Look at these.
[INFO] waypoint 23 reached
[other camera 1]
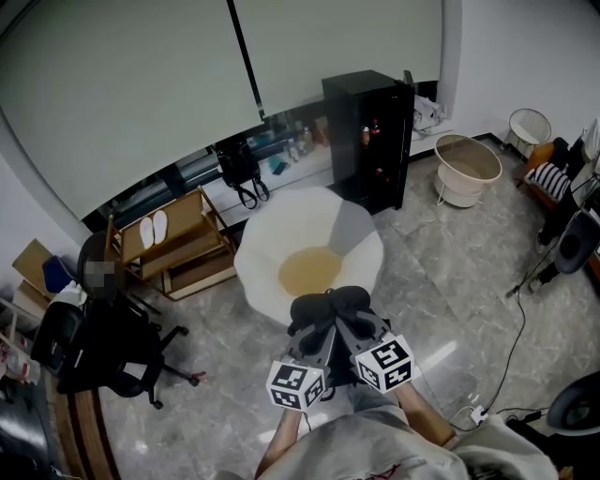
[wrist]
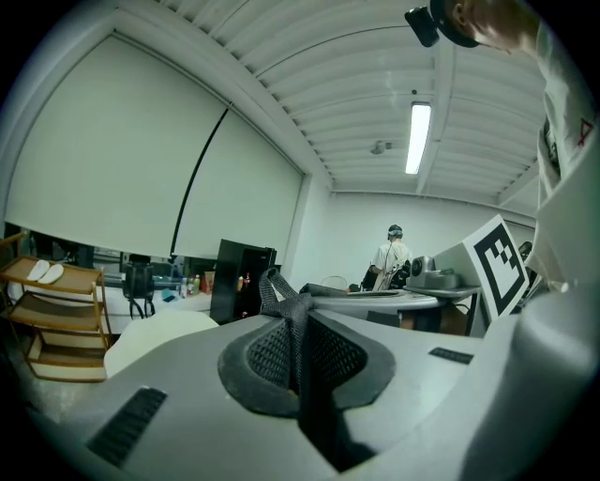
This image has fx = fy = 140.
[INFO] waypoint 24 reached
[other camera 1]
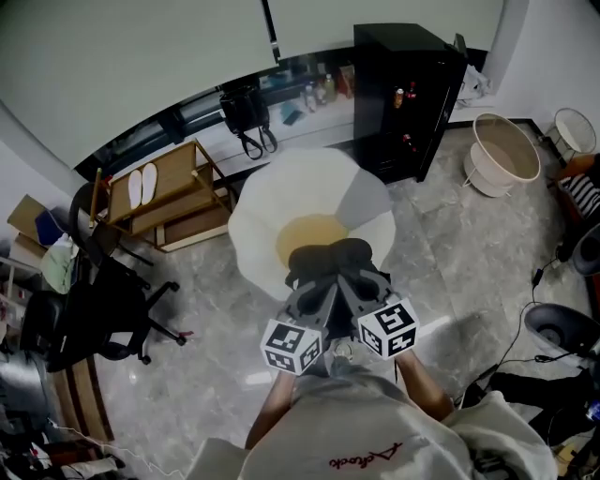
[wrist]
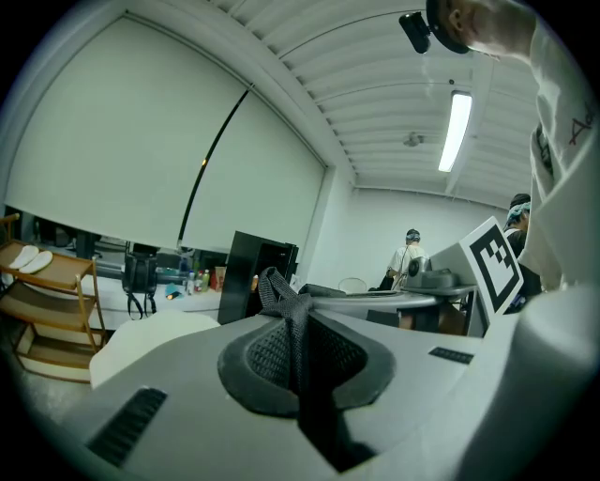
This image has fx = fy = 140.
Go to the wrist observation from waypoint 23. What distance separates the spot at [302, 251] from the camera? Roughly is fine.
About 2.6 meters.
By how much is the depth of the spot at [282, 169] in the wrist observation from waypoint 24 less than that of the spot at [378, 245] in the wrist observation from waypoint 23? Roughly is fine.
1.0 meters.
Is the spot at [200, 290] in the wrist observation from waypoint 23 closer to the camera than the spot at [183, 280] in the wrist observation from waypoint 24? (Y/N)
N.
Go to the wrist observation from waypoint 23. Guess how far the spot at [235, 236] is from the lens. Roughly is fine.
About 1.6 meters.
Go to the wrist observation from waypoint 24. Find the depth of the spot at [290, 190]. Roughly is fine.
About 1.9 meters.
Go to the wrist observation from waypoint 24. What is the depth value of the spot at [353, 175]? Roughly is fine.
About 2.8 meters.
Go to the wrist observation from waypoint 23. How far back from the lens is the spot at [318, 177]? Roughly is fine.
About 2.7 meters.
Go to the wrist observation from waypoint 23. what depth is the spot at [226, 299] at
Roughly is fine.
About 1.1 meters.
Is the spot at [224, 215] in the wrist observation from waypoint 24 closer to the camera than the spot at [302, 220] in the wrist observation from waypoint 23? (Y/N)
Y.
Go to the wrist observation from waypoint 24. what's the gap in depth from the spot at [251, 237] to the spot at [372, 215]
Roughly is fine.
About 1.8 meters.
